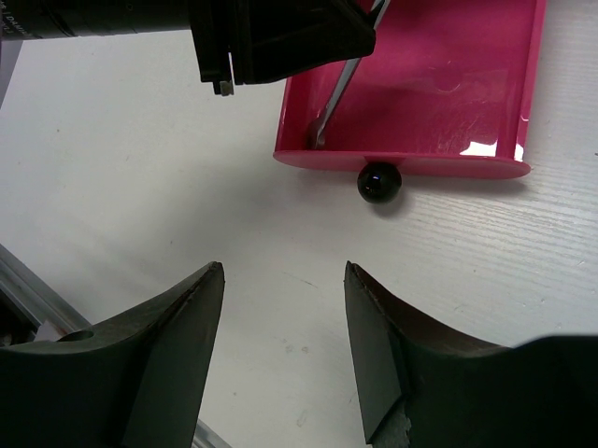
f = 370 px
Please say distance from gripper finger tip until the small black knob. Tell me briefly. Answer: Distance is 12.4 cm.
